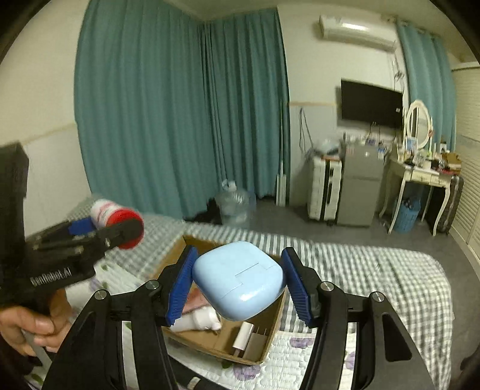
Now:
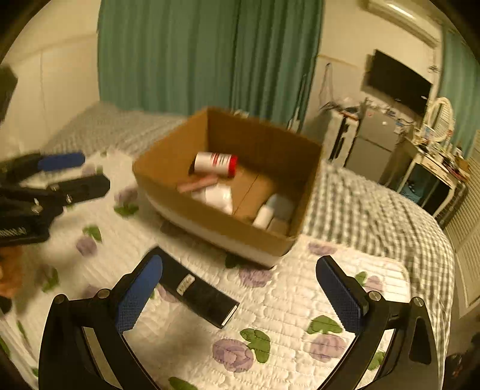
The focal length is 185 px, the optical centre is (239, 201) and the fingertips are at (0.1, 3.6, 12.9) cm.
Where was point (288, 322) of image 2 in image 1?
out of view
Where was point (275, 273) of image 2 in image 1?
[263, 366]
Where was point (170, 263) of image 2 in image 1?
[179, 368]
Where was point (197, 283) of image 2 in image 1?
[202, 381]
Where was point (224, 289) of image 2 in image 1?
[223, 383]
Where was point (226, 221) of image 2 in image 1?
[211, 352]
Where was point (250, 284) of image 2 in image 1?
[242, 378]
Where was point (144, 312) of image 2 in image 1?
out of view
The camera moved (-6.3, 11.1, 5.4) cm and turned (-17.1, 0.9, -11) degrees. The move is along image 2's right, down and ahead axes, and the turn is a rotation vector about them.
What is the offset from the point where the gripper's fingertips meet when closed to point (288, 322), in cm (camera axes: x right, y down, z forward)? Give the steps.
Match in image 1: out of view, so can't triangulate
Estimated depth ≈ 18.7 cm
Right of the camera ≈ 6.0 cm
Down from the camera ≈ 14.8 cm
From the fingertips = (right, down, depth) - fingertips = (6.0, 14.8, 18.7) - (0.1, 3.6, 12.9) = (5.9, 11.2, 5.8) cm
If I closed now, would that point be between the fingertips? no
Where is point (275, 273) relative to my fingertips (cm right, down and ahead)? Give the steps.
Match in image 1: (263, 366)
Lens distortion: too large to triangulate
Estimated depth ≈ 24.1 cm
Right of the camera ≈ 4.9 cm
Down from the camera ≈ 10.0 cm
From the fingertips = (right, down, depth) - fingertips = (4.9, 10.0, 24.1) - (0.1, 3.6, 12.9) = (4.8, 6.4, 11.2) cm
If I closed now, would that point be between the fingertips? no
